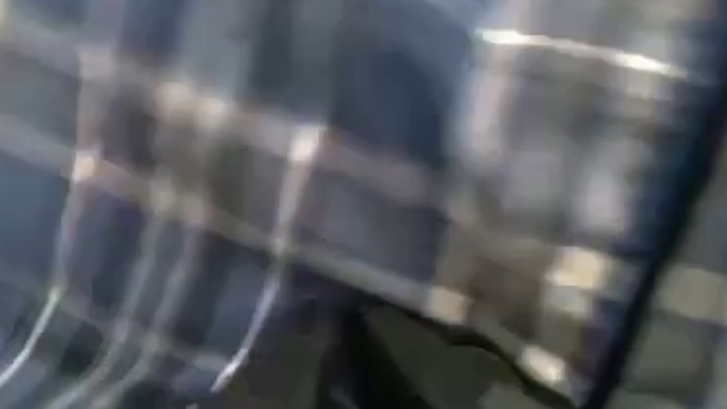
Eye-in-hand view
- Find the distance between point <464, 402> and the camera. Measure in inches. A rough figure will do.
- 3 inches
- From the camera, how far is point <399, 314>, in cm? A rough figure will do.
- 10 centimeters
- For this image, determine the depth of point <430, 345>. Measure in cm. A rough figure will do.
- 8 centimeters
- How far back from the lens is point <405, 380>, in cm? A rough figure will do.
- 8 centimeters
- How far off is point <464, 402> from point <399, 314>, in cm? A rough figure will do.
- 3 centimeters
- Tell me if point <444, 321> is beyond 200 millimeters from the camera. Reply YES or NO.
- NO
